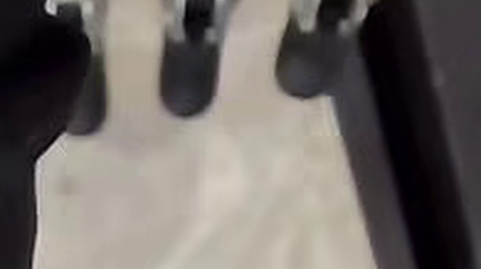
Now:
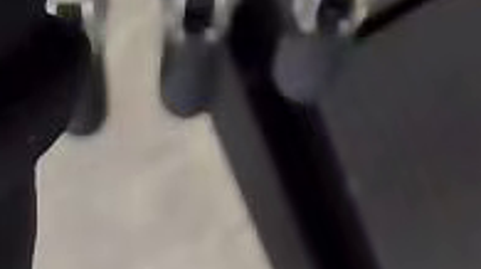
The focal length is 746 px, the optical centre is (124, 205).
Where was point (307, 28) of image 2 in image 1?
on the gripper
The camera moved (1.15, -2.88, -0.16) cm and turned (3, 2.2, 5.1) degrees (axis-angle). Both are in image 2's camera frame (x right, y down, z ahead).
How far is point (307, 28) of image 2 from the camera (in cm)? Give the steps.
Match in image 1: it moves with the camera, so can't triangulate
Depth by eye ≈ 14.8 cm
